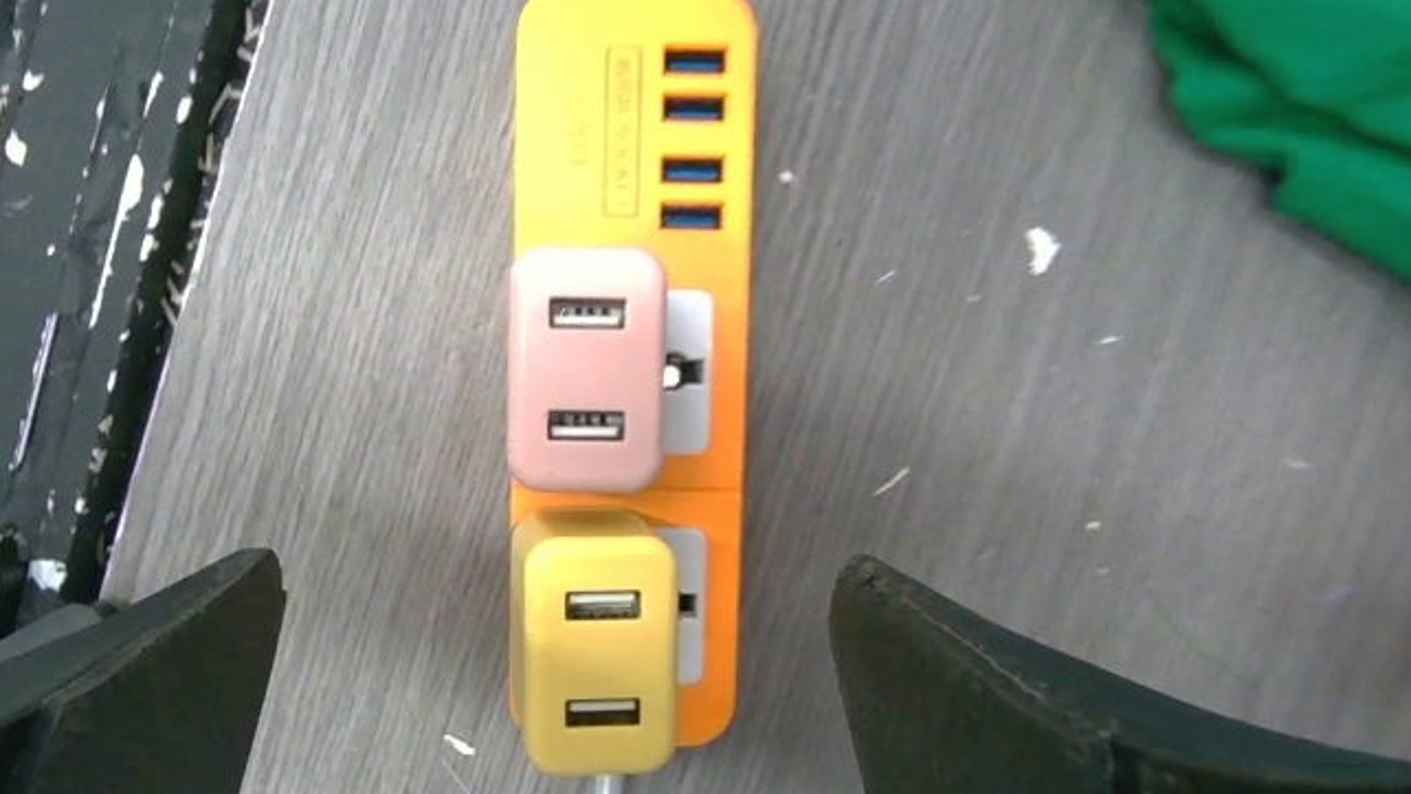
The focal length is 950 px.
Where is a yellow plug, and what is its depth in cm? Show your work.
Position in the image: (594, 645)
Edges: (510, 642), (678, 642)
Apparent size = 678 - 510 = 168 px
Physical size ≈ 2.8 cm
Distance from the camera = focal length × physical size / apparent size = 950 × 2.8 / 168 = 15.8 cm
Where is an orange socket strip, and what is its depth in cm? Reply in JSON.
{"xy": [638, 51], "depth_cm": 19.0}
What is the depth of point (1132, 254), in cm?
22.3
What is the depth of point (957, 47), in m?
0.22
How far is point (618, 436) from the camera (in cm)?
15.4
